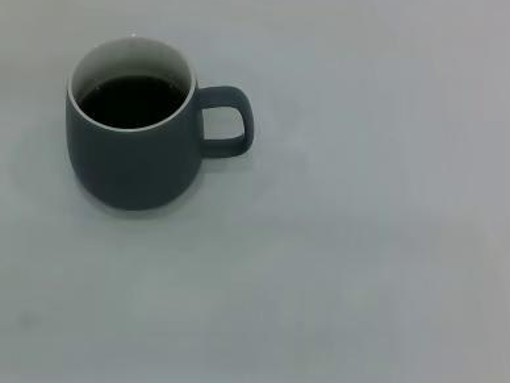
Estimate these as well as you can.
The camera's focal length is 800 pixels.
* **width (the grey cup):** 4.1 inches.
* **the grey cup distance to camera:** 20.6 inches.
